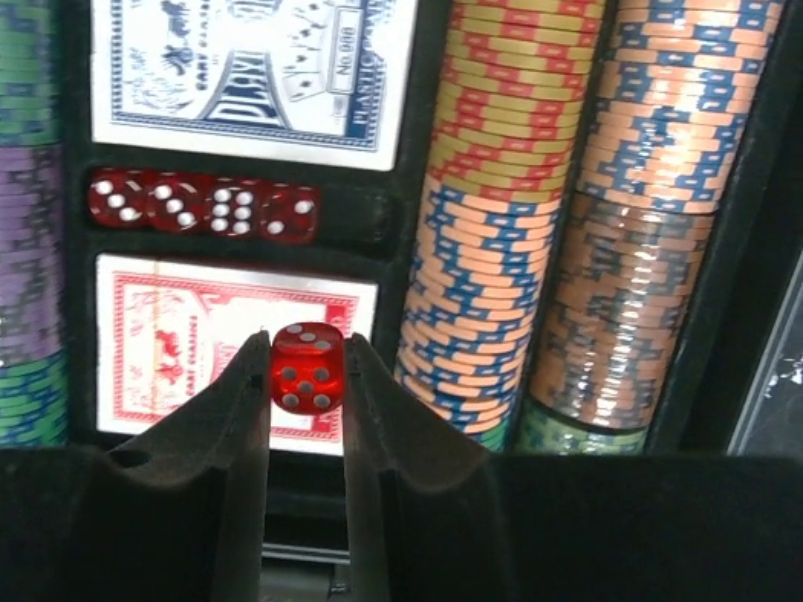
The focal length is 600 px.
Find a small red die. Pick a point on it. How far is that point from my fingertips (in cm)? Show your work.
Where the fingertips would meet: pixel (308, 347), depth ~ 14.9 cm
Small red die: pixel (308, 349), depth ~ 14.5 cm
Forward = object depth - fingertip depth = 14.5 - 14.9 = -0.4 cm
Right of the fingertips ~ 0.0 cm
Down from the fingertips ~ 0.0 cm
Distance = sqrt(forward**2 + right**2 + down**2) = sqrt((-0.4)**2 + 0.0**2 + 0.0**2) = 0.4 cm
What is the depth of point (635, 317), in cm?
17.2
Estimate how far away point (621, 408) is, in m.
0.181
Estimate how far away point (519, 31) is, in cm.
15.0
